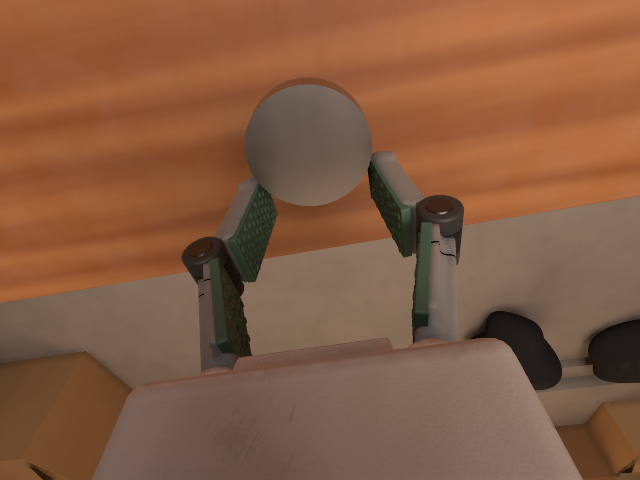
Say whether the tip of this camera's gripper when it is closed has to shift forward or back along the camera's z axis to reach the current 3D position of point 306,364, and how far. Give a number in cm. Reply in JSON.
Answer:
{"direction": "back", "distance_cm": 9.5}

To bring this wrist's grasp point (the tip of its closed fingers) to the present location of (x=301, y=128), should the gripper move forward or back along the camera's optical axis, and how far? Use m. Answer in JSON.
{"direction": "back", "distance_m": 0.022}

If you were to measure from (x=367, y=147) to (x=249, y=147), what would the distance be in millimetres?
51

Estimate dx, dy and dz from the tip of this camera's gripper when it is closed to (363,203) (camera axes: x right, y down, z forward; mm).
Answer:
(40, -12, 139)

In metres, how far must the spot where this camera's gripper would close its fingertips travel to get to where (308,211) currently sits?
0.144

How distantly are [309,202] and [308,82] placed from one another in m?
0.054

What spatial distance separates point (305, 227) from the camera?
1.024ft

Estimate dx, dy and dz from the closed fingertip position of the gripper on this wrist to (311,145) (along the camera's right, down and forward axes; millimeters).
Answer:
(-4, -20, -17)

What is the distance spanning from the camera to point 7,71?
0.723 feet

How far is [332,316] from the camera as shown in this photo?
1665mm

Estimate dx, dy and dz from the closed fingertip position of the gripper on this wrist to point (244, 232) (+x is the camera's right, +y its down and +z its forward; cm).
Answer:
(-3.1, 1.8, -2.6)

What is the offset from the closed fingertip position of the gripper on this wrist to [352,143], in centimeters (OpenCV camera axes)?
(1.4, -2.0, -1.7)

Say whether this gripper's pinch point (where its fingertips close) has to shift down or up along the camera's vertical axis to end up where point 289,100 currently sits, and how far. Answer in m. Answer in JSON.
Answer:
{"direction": "up", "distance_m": 0.034}

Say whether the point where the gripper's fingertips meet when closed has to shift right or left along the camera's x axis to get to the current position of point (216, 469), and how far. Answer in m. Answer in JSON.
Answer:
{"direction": "left", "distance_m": 0.016}

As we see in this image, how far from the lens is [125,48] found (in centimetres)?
21.3

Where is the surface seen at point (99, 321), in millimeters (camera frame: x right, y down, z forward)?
(-1128, 417, 1645)

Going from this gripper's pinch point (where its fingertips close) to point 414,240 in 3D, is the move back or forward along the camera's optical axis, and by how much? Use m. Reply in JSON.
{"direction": "back", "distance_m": 0.030}

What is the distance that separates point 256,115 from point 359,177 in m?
0.053

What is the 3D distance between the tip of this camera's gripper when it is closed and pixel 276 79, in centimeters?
12.0

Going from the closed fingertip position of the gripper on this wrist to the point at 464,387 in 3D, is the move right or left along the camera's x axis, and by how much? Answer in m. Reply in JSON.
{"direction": "right", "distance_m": 0.024}
